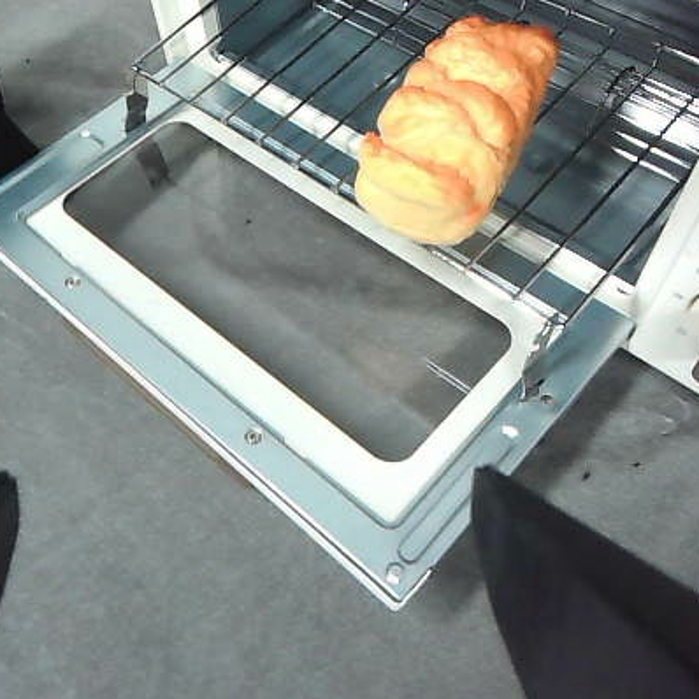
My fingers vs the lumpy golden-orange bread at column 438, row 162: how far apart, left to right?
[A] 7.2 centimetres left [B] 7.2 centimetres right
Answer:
[B] 7.2 centimetres right
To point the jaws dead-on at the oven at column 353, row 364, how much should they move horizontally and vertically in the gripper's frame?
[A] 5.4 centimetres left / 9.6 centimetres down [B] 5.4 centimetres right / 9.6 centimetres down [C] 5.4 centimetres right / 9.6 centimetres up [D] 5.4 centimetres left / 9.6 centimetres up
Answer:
[B] 5.4 centimetres right / 9.6 centimetres down
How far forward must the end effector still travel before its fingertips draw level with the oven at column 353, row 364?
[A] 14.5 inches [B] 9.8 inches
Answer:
[B] 9.8 inches
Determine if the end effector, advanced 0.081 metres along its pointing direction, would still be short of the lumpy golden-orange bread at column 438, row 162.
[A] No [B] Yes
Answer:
[B] Yes
